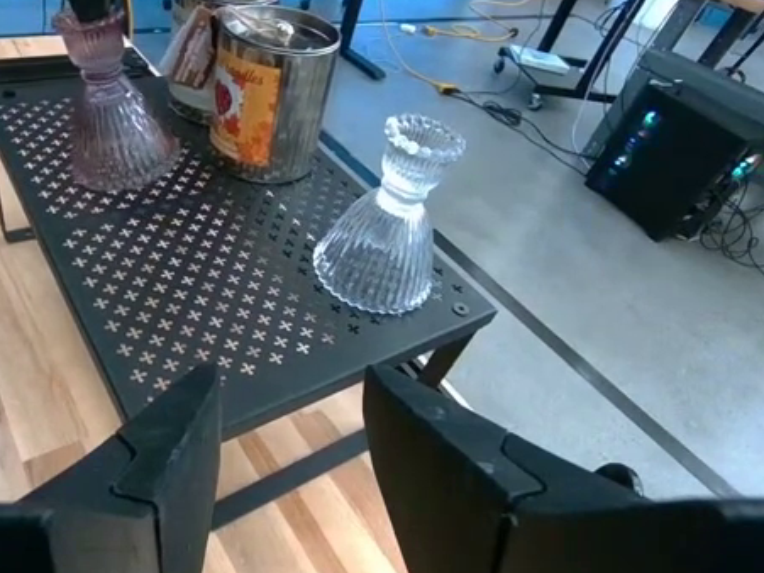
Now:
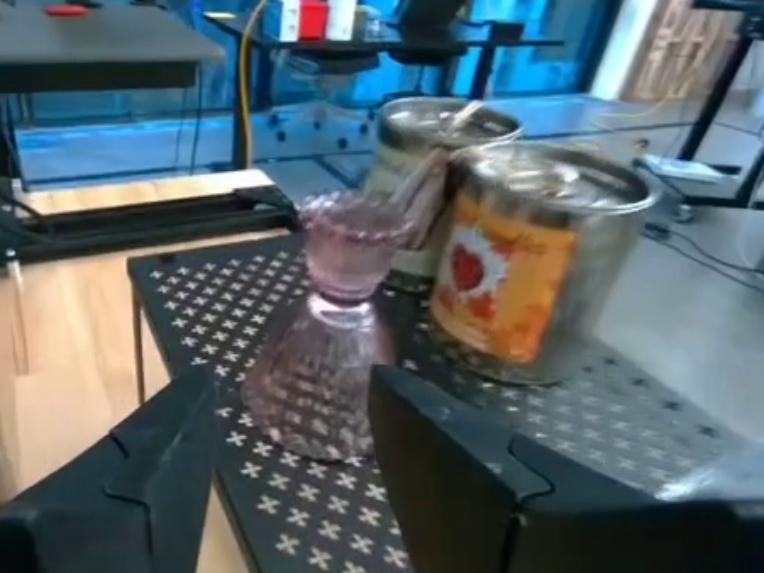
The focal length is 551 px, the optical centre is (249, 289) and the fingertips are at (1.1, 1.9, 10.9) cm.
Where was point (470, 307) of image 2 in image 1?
[226, 127]
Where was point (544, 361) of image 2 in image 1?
[276, 166]
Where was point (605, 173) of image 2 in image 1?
[314, 29]
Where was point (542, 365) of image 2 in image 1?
[275, 168]
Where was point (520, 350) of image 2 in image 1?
[259, 157]
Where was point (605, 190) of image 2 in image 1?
[317, 42]
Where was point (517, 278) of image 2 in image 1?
[249, 103]
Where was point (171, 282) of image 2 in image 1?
[12, 112]
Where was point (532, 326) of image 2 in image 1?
[263, 138]
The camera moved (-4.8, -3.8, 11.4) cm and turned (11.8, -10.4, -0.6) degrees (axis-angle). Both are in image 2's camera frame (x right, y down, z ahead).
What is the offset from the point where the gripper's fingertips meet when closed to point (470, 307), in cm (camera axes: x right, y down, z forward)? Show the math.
In image 1: (226, 127)
Lens distortion: small
With the camera's turn undone = (226, 127) rotated by (-11.8, 10.4, 0.6) degrees = (327, 245)
Shift in x = 327 − 470 = -143 px
Pixels from centre = 327 − 249 = 78 px
Depth = (focal length × move right − pixels from centre × move ahead) ÷ shift = (551 × (-4.8) − 78 × 11.4) ÷ (-143) = (-2644.8 − 889.2) ÷ (-143) = -3534 ÷ (-143) = 24.7 cm
Right of the camera = (x − centre x) × depth ÷ focal length = (470 − 249) × 24.7 ÷ 551 = 9.9 cm
Down from the camera = (y − centre y) × depth ÷ focal length = (307 − 289) × 24.7 ÷ 551 = 0.8 cm
Offset = (right, down, depth) − fingertips = (9.9, 0.8, 24.7) − (1.1, 1.9, 10.9) = (8.8, -1.1, 13.8) cm
Between the fingers? no
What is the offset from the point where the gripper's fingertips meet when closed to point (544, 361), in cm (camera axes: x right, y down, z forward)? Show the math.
In image 1: (276, 166)
Lens distortion: small
With the camera's turn undone = (276, 166) rotated by (-11.8, 10.4, 0.6) degrees = (377, 281)
Shift in x = 377 − 544 = -167 px
Pixels from centre = 377 − 249 = 128 px
Depth = (focal length × move right − pixels from centre × move ahead) ÷ shift = (551 × (-4.8) − 128 × 11.4) ÷ (-167) = (-2644.8 − 1459.2) ÷ (-167) = -4104 ÷ (-167) = 24.6 cm
Right of the camera ≈ 13.3 cm
Down from the camera ≈ 3.3 cm
Offset = (right, down, depth) − fingertips = (13.3, 3.3, 24.6) − (1.1, 1.9, 10.9) = (12.2, 1.4, 13.7) cm
Between the fingers? no
